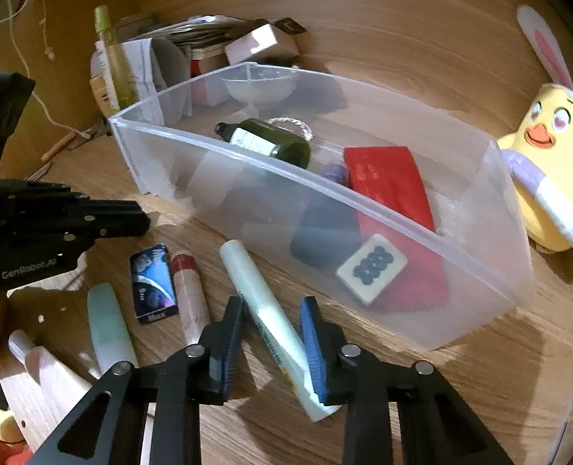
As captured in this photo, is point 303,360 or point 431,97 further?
point 431,97

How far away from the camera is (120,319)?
0.108 metres

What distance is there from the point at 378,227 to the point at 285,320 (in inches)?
2.42

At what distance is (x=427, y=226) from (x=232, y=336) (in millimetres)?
133

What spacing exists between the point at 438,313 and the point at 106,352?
6.36 inches

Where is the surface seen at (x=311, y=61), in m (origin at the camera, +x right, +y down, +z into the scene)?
(0.040, -0.243, 0.286)

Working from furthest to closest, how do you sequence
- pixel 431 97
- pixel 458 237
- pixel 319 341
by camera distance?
pixel 431 97 → pixel 458 237 → pixel 319 341

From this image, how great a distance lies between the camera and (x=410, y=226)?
69 millimetres

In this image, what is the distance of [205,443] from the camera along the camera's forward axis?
0.078 meters

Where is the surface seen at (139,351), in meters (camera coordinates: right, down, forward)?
(-0.080, 0.065, 0.106)

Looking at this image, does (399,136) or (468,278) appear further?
(399,136)

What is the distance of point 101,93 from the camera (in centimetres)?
25.8

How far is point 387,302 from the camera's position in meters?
0.103

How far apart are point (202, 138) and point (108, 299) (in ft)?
0.352

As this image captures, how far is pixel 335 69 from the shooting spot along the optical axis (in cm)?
28.0

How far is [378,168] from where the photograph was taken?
0.166 metres

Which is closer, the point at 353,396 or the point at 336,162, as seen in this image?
the point at 353,396

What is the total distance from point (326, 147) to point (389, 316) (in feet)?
0.583

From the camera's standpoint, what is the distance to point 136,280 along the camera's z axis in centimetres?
12.7

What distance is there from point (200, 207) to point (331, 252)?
3.66 inches

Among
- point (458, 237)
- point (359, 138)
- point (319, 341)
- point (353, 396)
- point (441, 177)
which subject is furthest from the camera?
point (359, 138)

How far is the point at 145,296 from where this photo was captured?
0.121 metres

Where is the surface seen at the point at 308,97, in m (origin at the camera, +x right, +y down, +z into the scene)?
(0.023, -0.131, 0.212)
